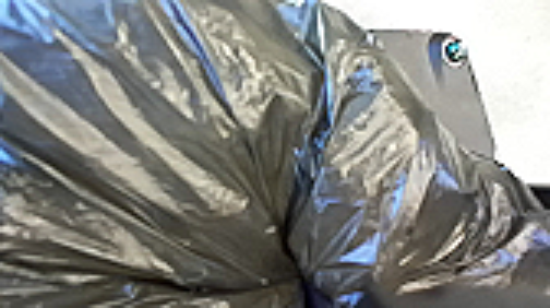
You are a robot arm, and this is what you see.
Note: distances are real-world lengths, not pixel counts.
The Euclidean distance from the spot at (x=214, y=214) to the spot at (x=312, y=162) measures 5 centimeters.
Relative to the camera, the spot at (x=446, y=54) sits at a depth of 55 centimeters.
The depth at the spot at (x=391, y=149) is 13 centimeters.
The z-distance from the camera to the spot at (x=204, y=90) is 12 centimeters.
The range from the camera to the spot at (x=312, y=162) is 13 centimeters.
From where the picture was taken, the spot at (x=214, y=214) is about 13 centimeters away.
From the lens, the spot at (x=168, y=24) is about 12 centimeters away.
